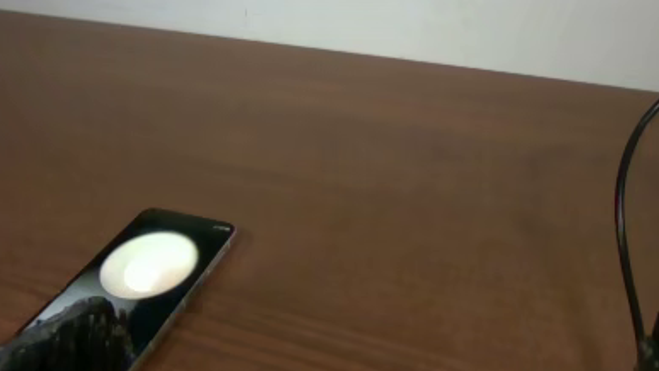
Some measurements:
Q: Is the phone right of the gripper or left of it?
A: left
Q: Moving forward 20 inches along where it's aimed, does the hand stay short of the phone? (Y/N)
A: N
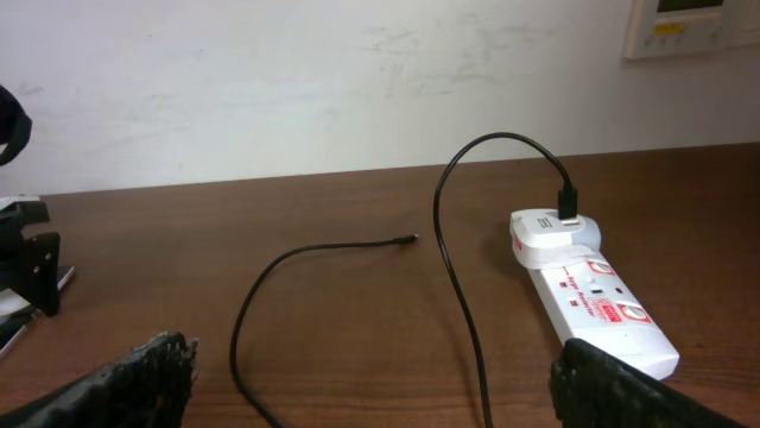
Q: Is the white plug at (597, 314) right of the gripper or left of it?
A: right
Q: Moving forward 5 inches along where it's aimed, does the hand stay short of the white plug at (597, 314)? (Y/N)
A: Y
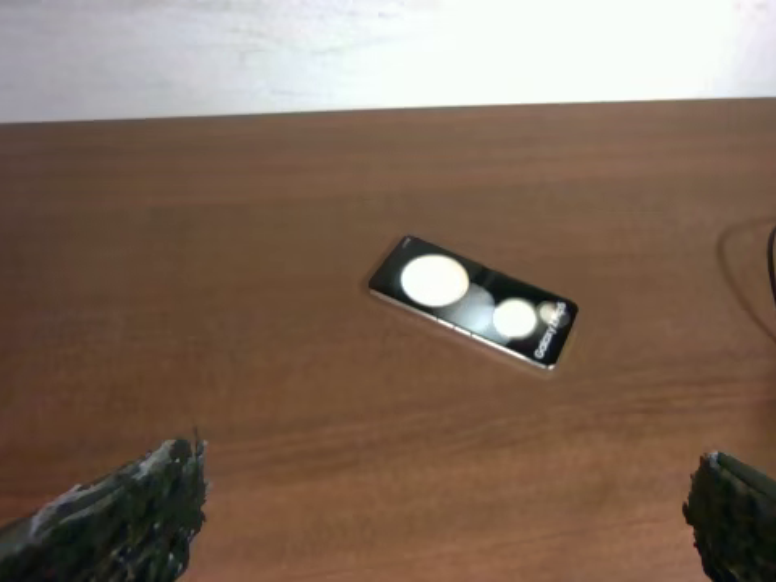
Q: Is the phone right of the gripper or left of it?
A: right
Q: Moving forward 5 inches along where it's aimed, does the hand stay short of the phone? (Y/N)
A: Y
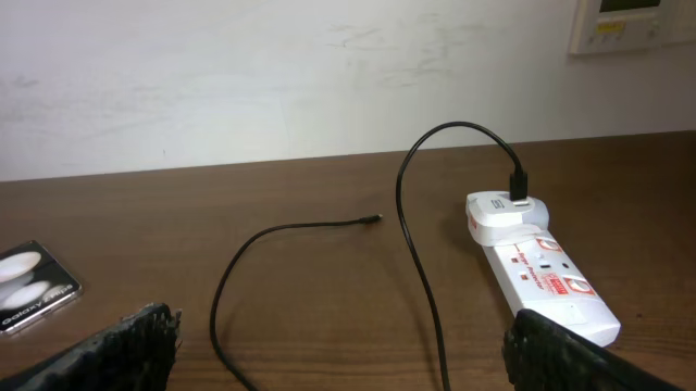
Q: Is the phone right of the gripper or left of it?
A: left
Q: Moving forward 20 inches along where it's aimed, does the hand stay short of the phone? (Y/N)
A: N
